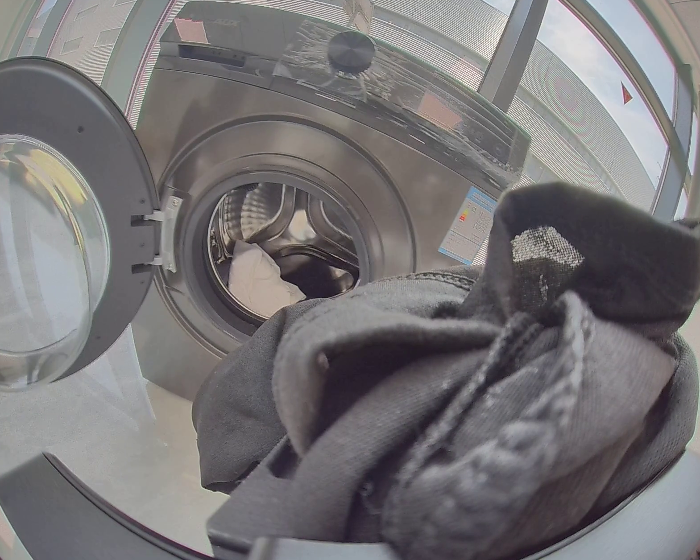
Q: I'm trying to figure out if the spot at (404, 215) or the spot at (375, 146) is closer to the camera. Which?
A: the spot at (375, 146)
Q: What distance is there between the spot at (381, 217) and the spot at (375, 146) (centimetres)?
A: 9.6 cm
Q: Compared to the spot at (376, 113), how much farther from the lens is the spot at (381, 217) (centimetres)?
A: 6.7 cm
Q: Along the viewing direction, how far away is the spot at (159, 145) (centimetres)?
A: 25.4 cm
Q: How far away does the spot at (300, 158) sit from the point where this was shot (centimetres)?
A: 27.8 cm
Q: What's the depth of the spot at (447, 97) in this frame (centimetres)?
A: 24.4 cm
